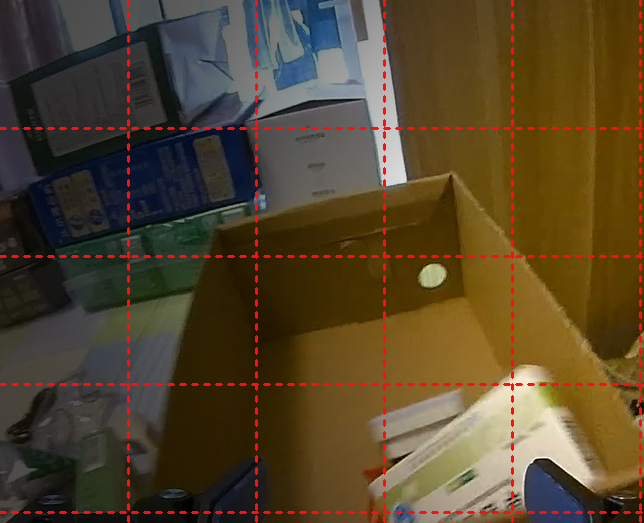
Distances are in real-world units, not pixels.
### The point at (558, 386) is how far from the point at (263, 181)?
41.3 centimetres.

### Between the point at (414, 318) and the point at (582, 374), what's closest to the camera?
The point at (582, 374).

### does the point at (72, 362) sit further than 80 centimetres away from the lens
No.

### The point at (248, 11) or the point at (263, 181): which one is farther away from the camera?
The point at (248, 11).

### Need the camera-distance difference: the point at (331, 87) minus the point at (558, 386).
33.9 centimetres.

